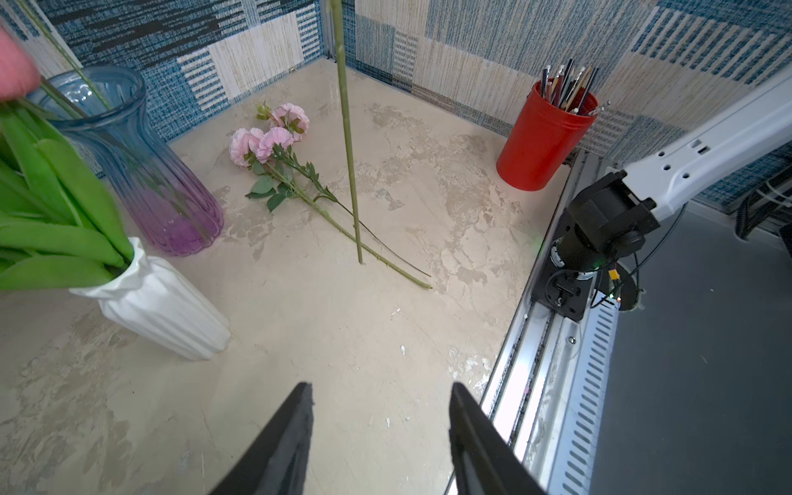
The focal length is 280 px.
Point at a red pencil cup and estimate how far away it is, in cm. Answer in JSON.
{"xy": [548, 131], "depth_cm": 45.5}
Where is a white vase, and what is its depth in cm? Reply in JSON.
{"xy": [152, 301], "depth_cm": 23.8}
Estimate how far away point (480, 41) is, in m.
0.609
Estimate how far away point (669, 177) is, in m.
0.304
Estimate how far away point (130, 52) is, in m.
0.490
